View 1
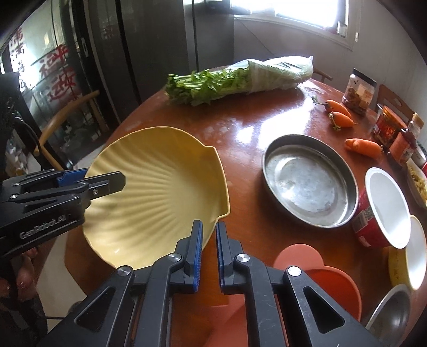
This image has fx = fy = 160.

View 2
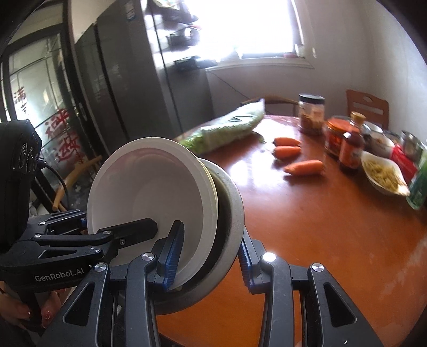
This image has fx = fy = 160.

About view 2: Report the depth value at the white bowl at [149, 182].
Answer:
13.6 cm
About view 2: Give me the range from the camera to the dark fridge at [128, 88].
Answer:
84.9 cm
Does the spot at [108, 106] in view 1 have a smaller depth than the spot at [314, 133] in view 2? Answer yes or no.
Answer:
no
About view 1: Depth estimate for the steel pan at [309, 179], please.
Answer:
18.7 cm
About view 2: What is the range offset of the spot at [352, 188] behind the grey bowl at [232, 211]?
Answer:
17.4 cm
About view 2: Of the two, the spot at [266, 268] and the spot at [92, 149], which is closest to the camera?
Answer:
the spot at [266, 268]
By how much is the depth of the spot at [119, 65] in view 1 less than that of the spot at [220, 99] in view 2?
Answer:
52.7 cm
